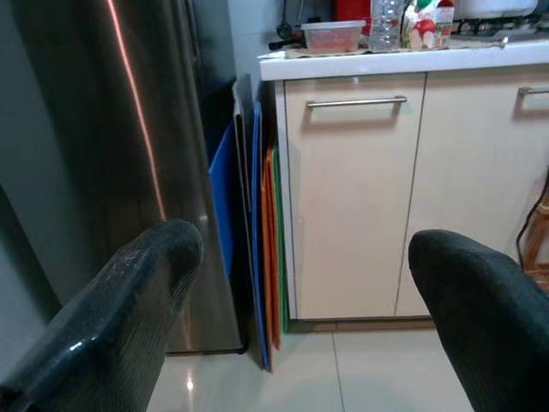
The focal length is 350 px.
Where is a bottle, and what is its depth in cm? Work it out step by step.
Pixel: (389, 36)
Endpoints: (371, 24), (400, 26)
Span in pixels = sqrt((400 - 371)^2 + (26 - 24)^2) = 29 px
Real span: about 5.7 cm
Depth = focal length * real span / span in pixels = 350 * 5.7 / 29 = 68.8 cm
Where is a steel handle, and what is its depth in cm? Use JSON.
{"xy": [399, 99], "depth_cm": 69.9}
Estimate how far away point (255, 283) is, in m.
0.788
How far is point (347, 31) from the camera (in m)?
0.707
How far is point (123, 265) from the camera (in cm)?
7.2
